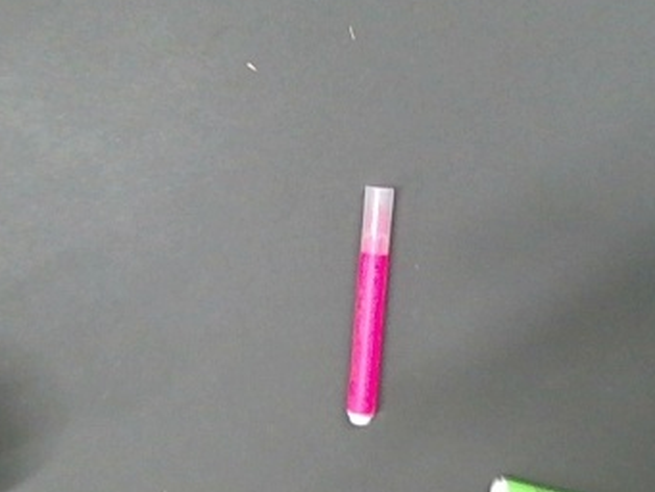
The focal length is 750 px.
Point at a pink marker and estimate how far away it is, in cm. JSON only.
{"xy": [373, 331], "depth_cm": 41.7}
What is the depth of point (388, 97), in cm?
39.4
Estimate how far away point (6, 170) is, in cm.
39.1
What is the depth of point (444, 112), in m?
0.398
